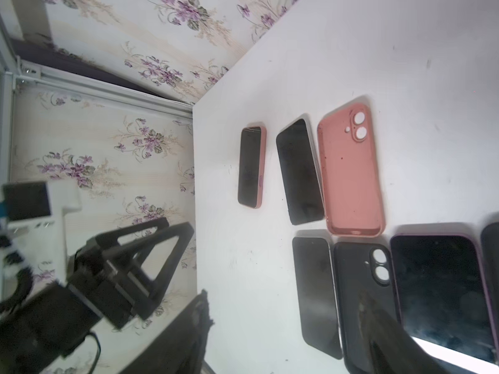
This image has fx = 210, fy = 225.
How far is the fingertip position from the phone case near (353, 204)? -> 19.8 cm from the fingertips.
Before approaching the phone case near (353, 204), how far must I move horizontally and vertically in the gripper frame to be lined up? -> It's 9.2 cm to the right and 5.1 cm down.
